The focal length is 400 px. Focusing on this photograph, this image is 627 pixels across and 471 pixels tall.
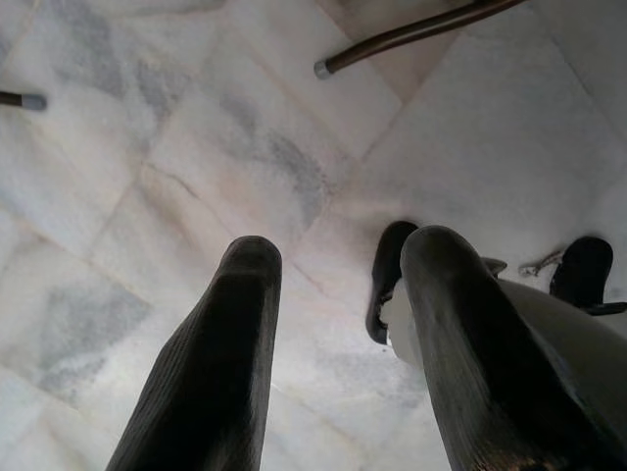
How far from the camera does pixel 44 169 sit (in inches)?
25.71

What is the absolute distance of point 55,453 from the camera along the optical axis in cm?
71.6

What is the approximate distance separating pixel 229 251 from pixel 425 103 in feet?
1.911

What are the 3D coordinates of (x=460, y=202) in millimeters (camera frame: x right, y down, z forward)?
(226, -50, 623)

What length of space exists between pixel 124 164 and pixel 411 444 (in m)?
0.665

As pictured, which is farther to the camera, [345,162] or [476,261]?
[345,162]

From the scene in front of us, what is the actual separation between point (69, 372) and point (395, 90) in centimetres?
72.5

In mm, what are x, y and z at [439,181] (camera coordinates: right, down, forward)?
(191, -83, 620)

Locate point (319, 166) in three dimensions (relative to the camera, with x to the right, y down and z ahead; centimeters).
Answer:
(0.5, -10.7, 62.6)

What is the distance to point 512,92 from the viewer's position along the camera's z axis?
1.972 feet

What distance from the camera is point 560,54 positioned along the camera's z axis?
1.944 ft

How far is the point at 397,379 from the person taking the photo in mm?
654

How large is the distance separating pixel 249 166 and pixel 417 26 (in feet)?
1.019

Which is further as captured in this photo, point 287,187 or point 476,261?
point 287,187

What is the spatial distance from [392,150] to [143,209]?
0.412m

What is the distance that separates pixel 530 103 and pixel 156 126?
0.583 meters

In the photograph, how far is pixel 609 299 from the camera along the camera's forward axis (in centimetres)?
63.2

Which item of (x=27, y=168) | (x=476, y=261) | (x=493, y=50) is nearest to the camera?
(x=476, y=261)

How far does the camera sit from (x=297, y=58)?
608 mm

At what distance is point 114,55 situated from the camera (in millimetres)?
624

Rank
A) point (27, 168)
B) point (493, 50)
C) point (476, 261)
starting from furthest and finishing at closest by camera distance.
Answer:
1. point (27, 168)
2. point (493, 50)
3. point (476, 261)

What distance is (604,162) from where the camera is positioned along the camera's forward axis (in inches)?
23.94
